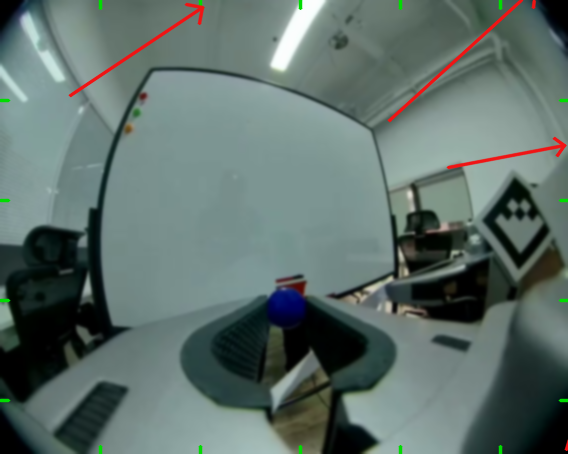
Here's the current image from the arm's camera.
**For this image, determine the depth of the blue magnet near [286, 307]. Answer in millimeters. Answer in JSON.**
{"value_mm": 103}

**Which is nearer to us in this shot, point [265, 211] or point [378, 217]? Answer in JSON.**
{"value": "point [265, 211]"}

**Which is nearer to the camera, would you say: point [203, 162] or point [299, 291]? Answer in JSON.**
{"value": "point [203, 162]"}

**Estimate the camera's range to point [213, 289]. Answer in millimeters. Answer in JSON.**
{"value_mm": 350}

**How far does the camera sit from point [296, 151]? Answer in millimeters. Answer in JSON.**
{"value_mm": 500}

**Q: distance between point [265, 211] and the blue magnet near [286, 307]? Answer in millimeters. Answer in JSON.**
{"value_mm": 346}

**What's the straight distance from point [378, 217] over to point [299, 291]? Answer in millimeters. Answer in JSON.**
{"value_mm": 538}

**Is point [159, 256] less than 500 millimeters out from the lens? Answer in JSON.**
{"value": true}

